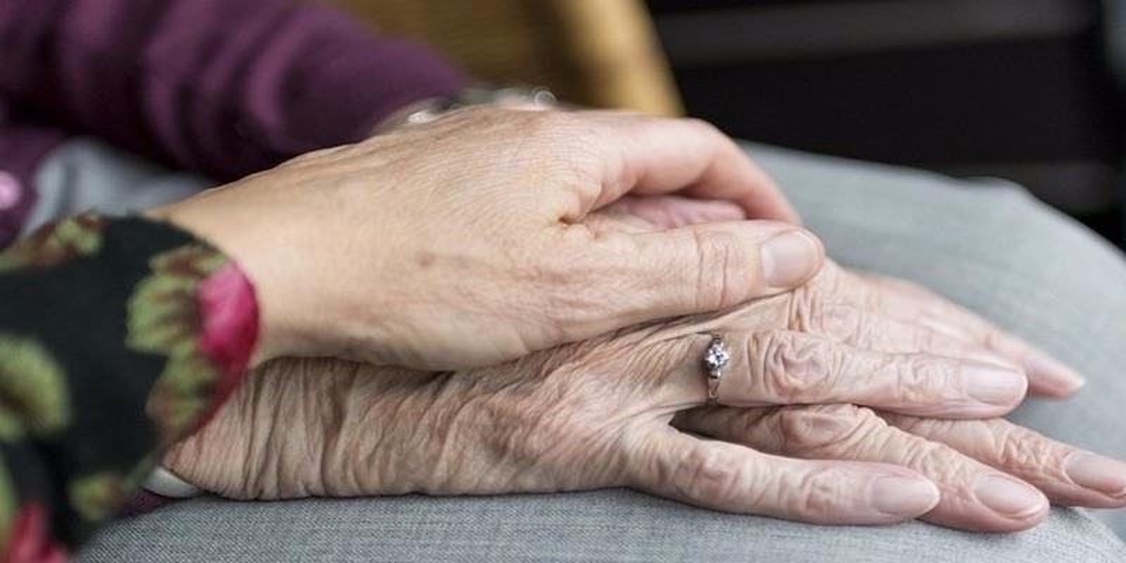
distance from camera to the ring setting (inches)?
19.2

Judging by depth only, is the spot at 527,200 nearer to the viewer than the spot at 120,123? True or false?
true

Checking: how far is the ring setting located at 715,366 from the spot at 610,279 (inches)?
1.2

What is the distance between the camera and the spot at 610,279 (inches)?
19.2

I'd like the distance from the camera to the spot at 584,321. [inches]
19.2

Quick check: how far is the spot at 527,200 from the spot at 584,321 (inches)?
1.1

